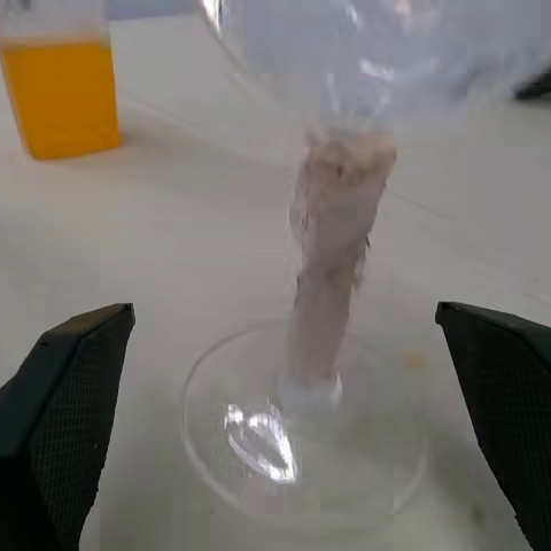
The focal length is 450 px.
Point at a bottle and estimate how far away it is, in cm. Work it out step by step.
Position in the image: (54, 45)
Edge pixels: (6, 81), (113, 68)
Size in pixels = √((113 − 6)² + (81 − 68)²) = 108 px
Physical size ≈ 5.6 cm
Distance = focal length × physical size / size in pixels = 450 × 5.6 / 108 = 23.3 cm
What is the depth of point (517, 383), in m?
0.073
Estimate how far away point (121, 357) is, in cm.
9.2
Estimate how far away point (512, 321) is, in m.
0.080
